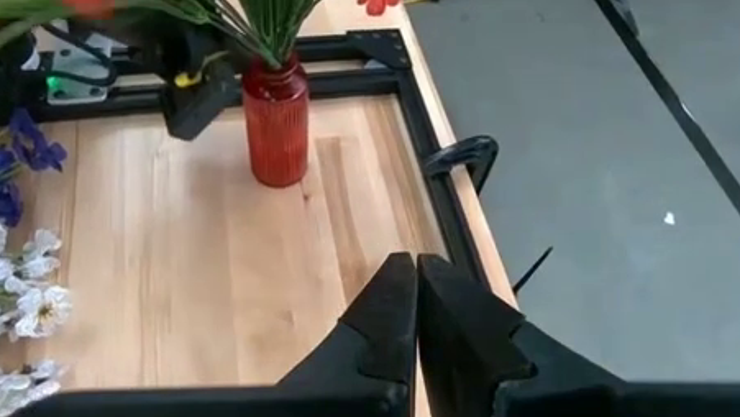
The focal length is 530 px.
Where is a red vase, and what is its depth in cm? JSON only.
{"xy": [274, 133], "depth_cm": 42.6}
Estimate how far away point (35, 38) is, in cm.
50.1
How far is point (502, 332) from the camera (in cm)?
7.1
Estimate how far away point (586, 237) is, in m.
1.531
